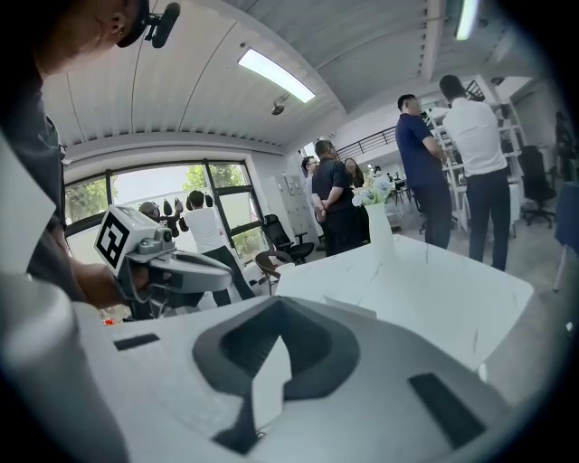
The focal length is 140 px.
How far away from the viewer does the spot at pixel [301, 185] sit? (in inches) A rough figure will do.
approximately 129 inches

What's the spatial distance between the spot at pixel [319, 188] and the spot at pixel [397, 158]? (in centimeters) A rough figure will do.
approximately 685 centimeters

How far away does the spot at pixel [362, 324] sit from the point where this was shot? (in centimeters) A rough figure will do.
approximately 6 centimeters

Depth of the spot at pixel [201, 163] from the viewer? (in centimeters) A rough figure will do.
approximately 226 centimeters

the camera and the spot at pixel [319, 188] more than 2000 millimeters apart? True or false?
false

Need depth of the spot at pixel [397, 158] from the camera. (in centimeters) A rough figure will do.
approximately 491 centimeters

